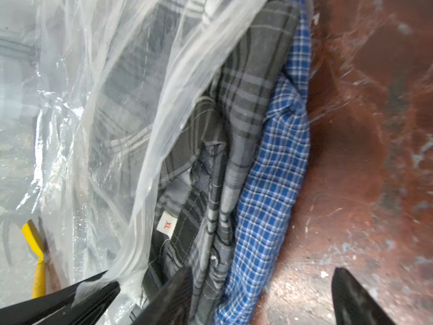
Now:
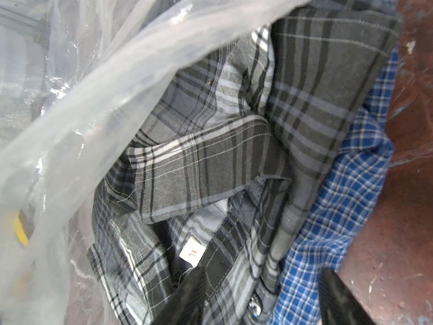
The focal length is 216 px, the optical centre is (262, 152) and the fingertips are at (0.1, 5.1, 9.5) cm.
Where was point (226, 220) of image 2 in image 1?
[191, 192]
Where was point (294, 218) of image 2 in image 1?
[233, 173]
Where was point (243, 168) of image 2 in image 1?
[193, 141]
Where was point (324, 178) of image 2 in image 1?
[257, 139]
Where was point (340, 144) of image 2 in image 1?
[264, 108]
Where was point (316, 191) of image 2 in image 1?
[250, 150]
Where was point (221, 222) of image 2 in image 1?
[187, 195]
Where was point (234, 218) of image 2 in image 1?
[197, 189]
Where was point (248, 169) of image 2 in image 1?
[196, 140]
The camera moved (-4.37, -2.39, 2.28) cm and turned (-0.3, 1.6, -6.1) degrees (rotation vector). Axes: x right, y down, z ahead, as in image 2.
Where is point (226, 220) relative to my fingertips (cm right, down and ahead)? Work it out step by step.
Match in image 1: (191, 192)
Lens distortion: small
With the camera's turn undone = (191, 192) rotated by (0.3, -1.6, 6.1) degrees = (180, 183)
Shift in x = 180 − 226 = -46 px
Pixels from centre = 180 − 262 = -82 px
Depth = (focal length × move right − pixels from centre × move ahead) ÷ shift = (216 × (-4.37) − (-82) × 2.28) ÷ (-46) = (-943.92 − (-186.96)) ÷ (-46) = -756.96 ÷ (-46) = 16.5 cm
Right of the camera ≈ -2.7 cm
Down from the camera ≈ 4.8 cm
Offset = (right, down, depth) − fingertips = (-2.7, 4.8, 16.5) − (0.1, 5.1, 9.5) = (-2.8, -0.3, 7.0) cm
If I closed now, would that point be between the fingertips? no
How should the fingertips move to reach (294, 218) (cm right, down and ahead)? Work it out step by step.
Match in image 1: (233, 173)
Lens distortion: small
With the camera's turn undone = (233, 173) rotated by (0.3, -1.6, 6.1) degrees = (225, 168)
Shift in x = 225 − 294 = -69 px
Pixels from centre = 225 − 262 = -37 px
Depth = (focal length × move right − pixels from centre × move ahead) ÷ shift = (216 × (-4.37) − (-37) × 2.28) ÷ (-69) = (-943.92 − (-84.36)) ÷ (-69) = -859.56 ÷ (-69) = 12.5 cm
Right of the camera ≈ 1.8 cm
Down from the camera ≈ 3.5 cm
Offset = (right, down, depth) − fingertips = (1.8, 3.5, 12.5) − (0.1, 5.1, 9.5) = (1.7, -1.6, 3.0) cm
If I closed now, would that point be between the fingertips? no
